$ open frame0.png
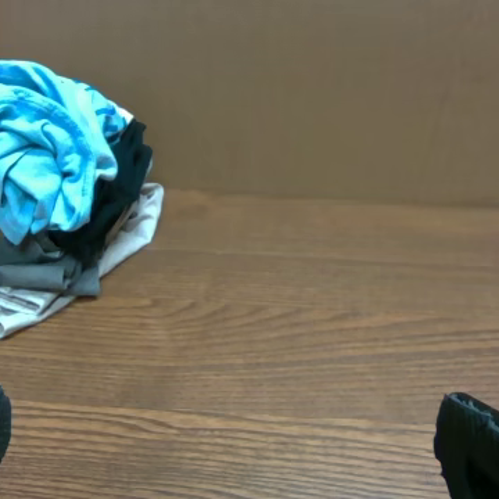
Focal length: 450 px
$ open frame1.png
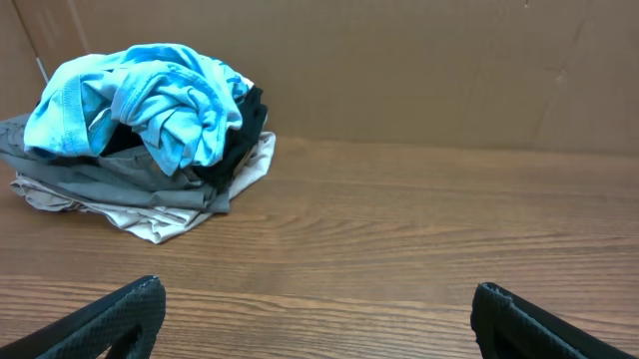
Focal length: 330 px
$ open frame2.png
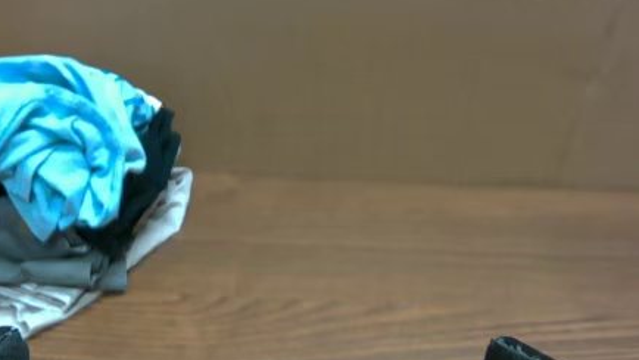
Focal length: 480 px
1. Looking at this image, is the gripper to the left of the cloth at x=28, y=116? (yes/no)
No
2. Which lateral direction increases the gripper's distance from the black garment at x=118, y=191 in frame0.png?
Right
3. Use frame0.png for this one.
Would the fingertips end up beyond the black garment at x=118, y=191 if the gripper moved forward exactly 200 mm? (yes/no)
No
